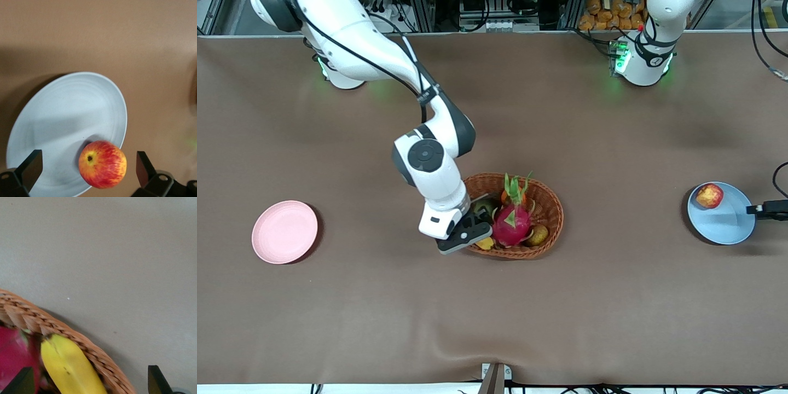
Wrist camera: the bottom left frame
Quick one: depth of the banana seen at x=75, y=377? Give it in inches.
7.4in
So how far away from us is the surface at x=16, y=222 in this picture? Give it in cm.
32.8cm
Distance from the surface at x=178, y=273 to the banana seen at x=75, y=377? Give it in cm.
20.4cm
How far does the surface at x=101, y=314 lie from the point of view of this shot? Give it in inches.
11.1in
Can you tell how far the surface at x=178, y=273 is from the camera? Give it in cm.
28.3cm
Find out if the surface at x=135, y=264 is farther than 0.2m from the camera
yes
